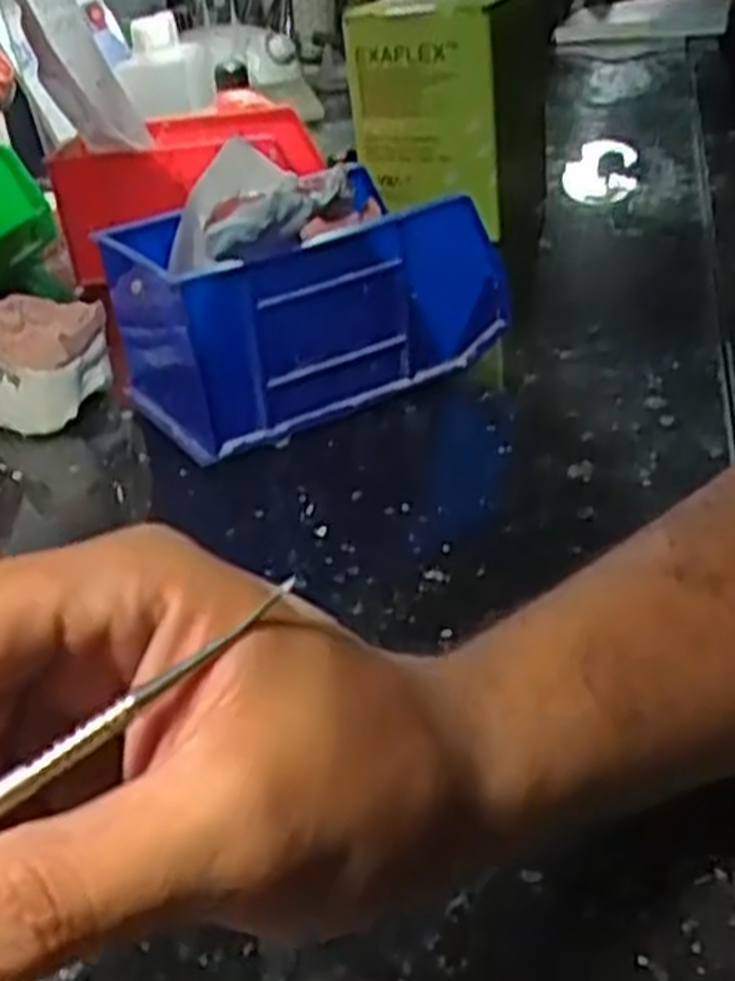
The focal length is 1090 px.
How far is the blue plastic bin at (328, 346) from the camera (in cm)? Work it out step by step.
Edge pixels: (125, 355), (503, 262)
Physical size ≈ 18.9 cm
Size in pixels = √((503 - 125)² + (355 - 262)²) = 389 px
Depth = focal length × physical size / size in pixels = 1090 × 18.9 / 389 = 53.0 cm
